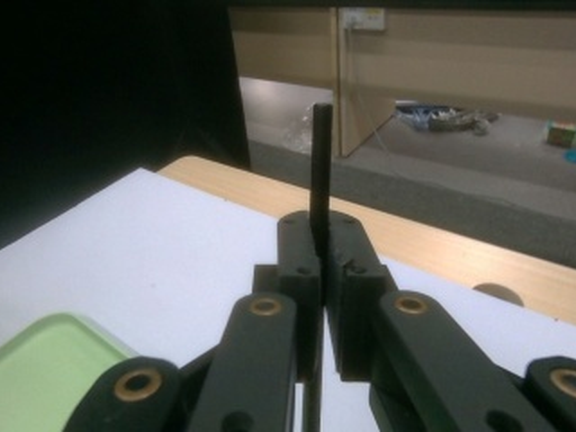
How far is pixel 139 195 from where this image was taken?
57.8cm

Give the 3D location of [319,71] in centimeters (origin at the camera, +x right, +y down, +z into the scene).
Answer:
(14.3, -66.0, 178.3)

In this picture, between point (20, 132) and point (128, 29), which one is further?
point (128, 29)

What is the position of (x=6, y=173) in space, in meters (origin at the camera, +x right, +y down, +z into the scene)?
(-0.544, -0.082, 0.739)

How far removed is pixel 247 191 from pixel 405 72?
49.74 inches

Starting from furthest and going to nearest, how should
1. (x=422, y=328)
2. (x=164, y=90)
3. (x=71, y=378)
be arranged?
(x=164, y=90)
(x=71, y=378)
(x=422, y=328)

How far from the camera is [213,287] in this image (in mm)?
418

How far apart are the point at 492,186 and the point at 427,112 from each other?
0.703 meters

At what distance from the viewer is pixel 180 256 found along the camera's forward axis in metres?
0.461

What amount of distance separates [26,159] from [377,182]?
4.505ft

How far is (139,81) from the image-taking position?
0.933 meters

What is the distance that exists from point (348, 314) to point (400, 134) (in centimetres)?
216.2

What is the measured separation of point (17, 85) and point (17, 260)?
40.9 centimetres

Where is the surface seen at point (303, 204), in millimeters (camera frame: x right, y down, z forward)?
(22, -16, 555)

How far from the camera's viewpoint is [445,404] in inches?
1.90

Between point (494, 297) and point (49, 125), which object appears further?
point (49, 125)

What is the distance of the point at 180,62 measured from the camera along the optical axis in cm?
103.5

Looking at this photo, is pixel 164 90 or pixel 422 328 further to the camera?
pixel 164 90

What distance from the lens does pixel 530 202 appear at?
5.107 feet

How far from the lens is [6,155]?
729 millimetres

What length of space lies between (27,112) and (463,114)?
79.71 inches

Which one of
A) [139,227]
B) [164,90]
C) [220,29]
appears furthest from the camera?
[220,29]

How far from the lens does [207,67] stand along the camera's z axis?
1129 millimetres
